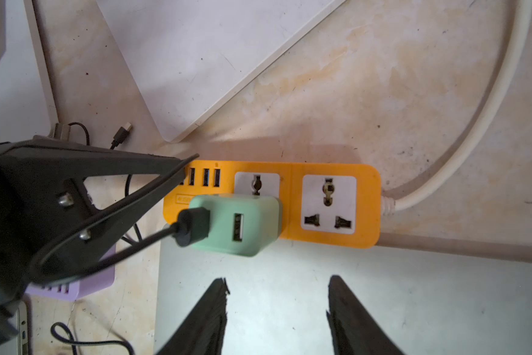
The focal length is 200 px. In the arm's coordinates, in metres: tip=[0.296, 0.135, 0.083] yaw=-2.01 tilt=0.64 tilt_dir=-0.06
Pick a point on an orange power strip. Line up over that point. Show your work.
Orange power strip: at (291, 201)
Going straight down, the gripper lands at: (296, 263)
Error right in the image ≈ 0.000 m
Error up in the image ≈ 0.042 m
Image right, in the arm's axes = (cos(yaw), sin(yaw)) = (cos(-2.01), sin(-2.01)) = (-0.425, -0.905)
Image up, in the arm's axes = (-sin(yaw), cos(yaw)) = (0.905, -0.425)
Move = error right * image right + error up * image up = 0.000 * (-0.425, -0.905) + 0.042 * (0.905, -0.425) = (0.038, -0.018) m
Target = tip + move = (0.296, 0.135) + (0.038, -0.018) = (0.334, 0.117) m
Length of the move = sqrt(0.038^2 + (-0.018)^2) = 0.042 m
Lined up to begin with (within 0.02 m)? 0.042 >= 0.02, so no
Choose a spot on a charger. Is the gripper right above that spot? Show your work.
Charger: at (243, 223)
Going straight down, the gripper lands at: (296, 263)
Error right in the image ≈ -0.015 m
Error up in the image ≈ 0.030 m
Image right, in the arm's axes = (cos(yaw), sin(yaw)) = (cos(-2.01), sin(-2.01)) = (-0.425, -0.905)
Image up, in the arm's axes = (-sin(yaw), cos(yaw)) = (0.905, -0.425)
Move = error right * image right + error up * image up = -0.015 * (-0.425, -0.905) + 0.030 * (0.905, -0.425) = (0.034, 0.001) m
Target = tip + move = (0.296, 0.135) + (0.034, 0.001) = (0.330, 0.136) m
Length of the move = sqrt(0.034^2 + 0.001^2) = 0.034 m
Lined up (within 0.02 m)? 0.034 >= 0.02, so no
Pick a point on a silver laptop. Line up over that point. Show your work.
Silver laptop: at (391, 299)
Going straight down, the gripper lands at: (296, 263)
Error right in the image ≈ 0.062 m
Error up in the image ≈ -0.017 m
Image right, in the arm's axes = (cos(yaw), sin(yaw)) = (cos(-2.01), sin(-2.01)) = (-0.425, -0.905)
Image up, in the arm's axes = (-sin(yaw), cos(yaw)) = (0.905, -0.425)
Move = error right * image right + error up * image up = 0.062 * (-0.425, -0.905) + (-0.017) * (0.905, -0.425) = (-0.042, -0.049) m
Target = tip + move = (0.296, 0.135) + (-0.042, -0.049) = (0.254, 0.086) m
Length of the move = sqrt((-0.042)^2 + (-0.049)^2) = 0.065 m
Lined up to begin with (within 0.02 m)? 0.065 >= 0.02, so no
